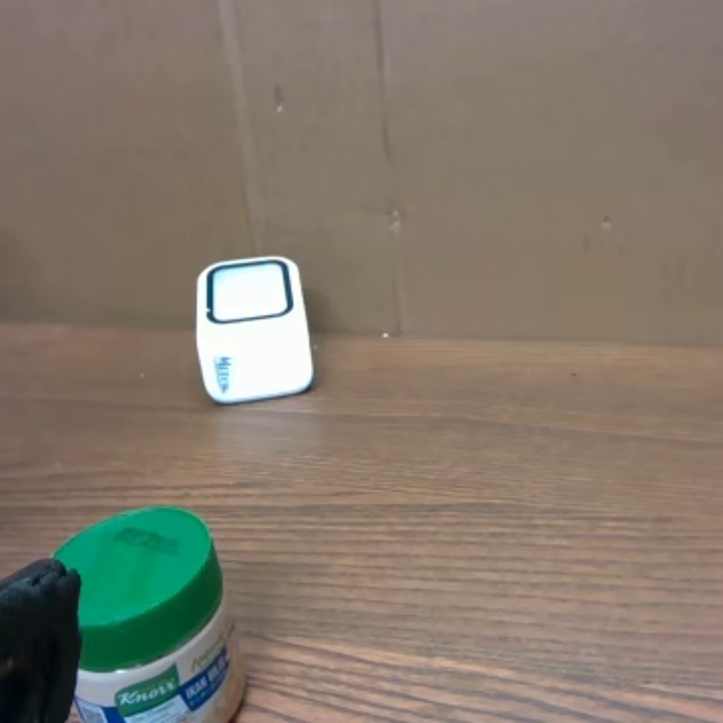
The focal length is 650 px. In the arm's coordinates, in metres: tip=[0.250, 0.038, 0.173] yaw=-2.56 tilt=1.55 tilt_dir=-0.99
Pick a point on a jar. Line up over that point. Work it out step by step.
Jar: pixel (163, 673)
Where the gripper would land: below the picture
Gap right in the picture ≈ -0.106 m
Gap up in the picture ≈ 0.096 m
Picture right, in the arm's axes = (cos(yaw), sin(yaw)) = (cos(-2.56), sin(-2.56)) = (-0.836, -0.549)
Picture up, in the arm's axes = (-sin(yaw), cos(yaw)) = (0.549, -0.836)
Move = gap right · picture right + gap up · picture up = -0.106 · (-0.836, -0.549) + 0.096 · (0.549, -0.836) = (0.141, -0.022) m
Target = tip + move = (0.250, 0.038) + (0.141, -0.022) = (0.391, 0.016) m
Length of the move = √(0.141² + (-0.022)²) = 0.143 m
Lined up before moving (within 0.02 m)? 0.143 ≥ 0.02, so no
